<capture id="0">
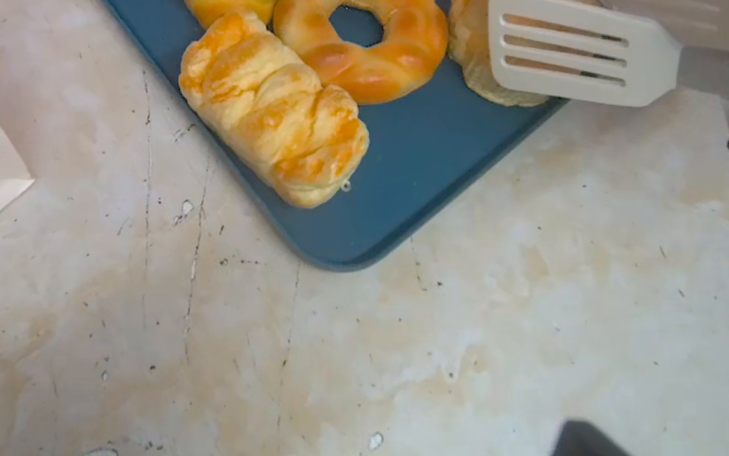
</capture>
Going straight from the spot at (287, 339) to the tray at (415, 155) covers 12 centimetres.
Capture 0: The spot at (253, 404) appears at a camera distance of 29 centimetres.
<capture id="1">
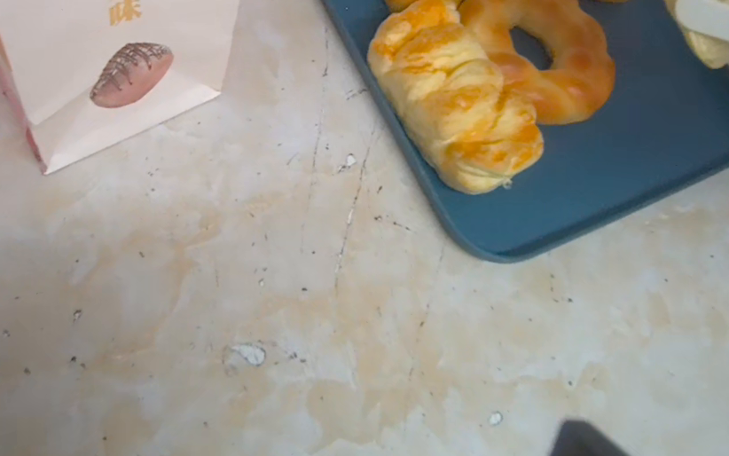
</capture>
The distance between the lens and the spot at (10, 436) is 25 centimetres.
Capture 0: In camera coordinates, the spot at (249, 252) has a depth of 32 centimetres.
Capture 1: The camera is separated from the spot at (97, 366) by 27 centimetres.
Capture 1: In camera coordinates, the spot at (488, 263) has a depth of 36 centimetres.
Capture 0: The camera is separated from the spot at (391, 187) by 35 centimetres.
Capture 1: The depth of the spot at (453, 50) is 34 centimetres.
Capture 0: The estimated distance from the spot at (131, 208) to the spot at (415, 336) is 16 centimetres.
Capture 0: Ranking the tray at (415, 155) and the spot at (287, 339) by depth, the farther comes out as the tray at (415, 155).
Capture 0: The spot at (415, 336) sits 33 centimetres from the camera.
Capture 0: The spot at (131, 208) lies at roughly 31 centimetres from the camera.
